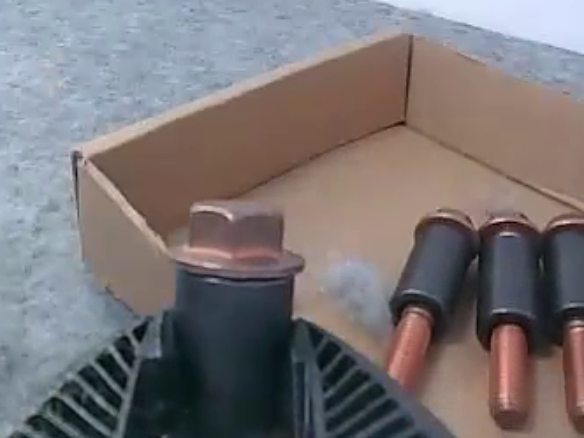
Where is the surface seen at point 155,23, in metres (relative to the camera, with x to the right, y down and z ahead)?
(-0.068, -0.097, 0.388)

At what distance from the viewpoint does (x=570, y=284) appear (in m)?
0.226

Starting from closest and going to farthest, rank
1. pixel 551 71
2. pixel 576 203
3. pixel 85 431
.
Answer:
pixel 85 431 < pixel 576 203 < pixel 551 71

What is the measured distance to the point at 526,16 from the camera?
15.72 inches

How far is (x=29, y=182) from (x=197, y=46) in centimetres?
12.7

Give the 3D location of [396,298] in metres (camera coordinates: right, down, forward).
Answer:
(0.029, 0.022, 0.221)

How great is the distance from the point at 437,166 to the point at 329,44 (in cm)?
11.5

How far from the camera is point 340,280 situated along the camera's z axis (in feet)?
0.732

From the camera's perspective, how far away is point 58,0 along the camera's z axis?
0.409m

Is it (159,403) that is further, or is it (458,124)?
(458,124)

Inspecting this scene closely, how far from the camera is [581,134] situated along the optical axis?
0.874 ft

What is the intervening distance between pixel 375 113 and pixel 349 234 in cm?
6.5

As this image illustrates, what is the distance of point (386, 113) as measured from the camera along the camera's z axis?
0.310 metres

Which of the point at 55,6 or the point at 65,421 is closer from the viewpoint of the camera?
the point at 65,421

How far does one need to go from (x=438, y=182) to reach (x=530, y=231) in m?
0.052

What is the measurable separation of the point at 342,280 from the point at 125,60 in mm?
185

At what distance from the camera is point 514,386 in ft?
0.671

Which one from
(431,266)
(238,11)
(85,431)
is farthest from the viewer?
(238,11)

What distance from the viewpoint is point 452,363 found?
22.2cm

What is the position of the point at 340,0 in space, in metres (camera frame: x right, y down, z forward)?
(0.026, -0.119, 0.427)

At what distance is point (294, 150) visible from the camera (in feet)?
0.924

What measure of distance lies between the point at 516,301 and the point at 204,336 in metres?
0.131

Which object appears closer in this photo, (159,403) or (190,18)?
(159,403)
